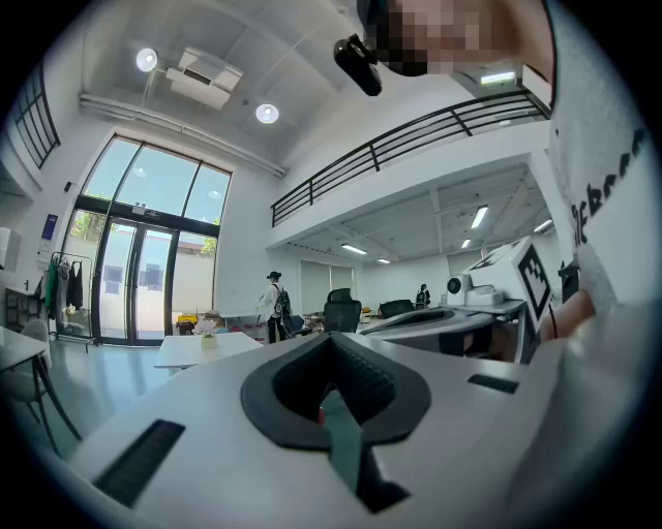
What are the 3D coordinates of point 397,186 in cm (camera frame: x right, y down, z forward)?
(96.6, -106.0, 196.3)

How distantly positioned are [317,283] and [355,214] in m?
3.568

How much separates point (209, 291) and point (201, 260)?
76.0 cm

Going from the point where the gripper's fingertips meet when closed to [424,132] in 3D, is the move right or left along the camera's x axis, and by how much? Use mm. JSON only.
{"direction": "right", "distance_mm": 1564}

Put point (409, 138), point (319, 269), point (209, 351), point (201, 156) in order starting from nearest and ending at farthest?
point (209, 351)
point (409, 138)
point (201, 156)
point (319, 269)

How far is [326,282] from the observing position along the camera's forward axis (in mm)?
6075

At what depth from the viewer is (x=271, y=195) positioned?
14.739 feet

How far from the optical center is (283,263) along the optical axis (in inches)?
181.08

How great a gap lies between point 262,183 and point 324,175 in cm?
224.8

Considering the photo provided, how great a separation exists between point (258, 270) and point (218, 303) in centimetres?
129.4

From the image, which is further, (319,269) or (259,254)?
(319,269)

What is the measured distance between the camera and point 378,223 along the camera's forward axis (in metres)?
3.534

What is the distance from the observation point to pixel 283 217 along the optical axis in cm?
416.1

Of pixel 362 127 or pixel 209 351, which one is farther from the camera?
pixel 362 127

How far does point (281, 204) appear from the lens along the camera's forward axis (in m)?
4.245

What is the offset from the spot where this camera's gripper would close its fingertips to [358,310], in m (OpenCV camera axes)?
(0.311, 0.480, 1.524)

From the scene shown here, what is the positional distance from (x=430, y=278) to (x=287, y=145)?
701.6cm

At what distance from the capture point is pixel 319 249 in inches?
219.00

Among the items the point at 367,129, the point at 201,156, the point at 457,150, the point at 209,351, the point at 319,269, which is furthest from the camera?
the point at 319,269

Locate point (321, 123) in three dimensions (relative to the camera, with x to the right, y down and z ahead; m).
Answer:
(-0.203, -3.609, 3.267)

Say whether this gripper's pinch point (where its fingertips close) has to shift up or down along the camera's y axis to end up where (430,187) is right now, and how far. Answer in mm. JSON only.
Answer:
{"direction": "up", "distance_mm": 1090}

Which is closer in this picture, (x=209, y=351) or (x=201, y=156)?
(x=209, y=351)

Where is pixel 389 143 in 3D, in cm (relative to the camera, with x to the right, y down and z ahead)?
(106.1, -208.9, 224.7)

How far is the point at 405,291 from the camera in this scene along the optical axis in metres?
6.019

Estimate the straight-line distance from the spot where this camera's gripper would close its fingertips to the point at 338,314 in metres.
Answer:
1.765

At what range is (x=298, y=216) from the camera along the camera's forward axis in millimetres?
3391

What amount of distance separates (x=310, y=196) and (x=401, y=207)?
6.505 ft
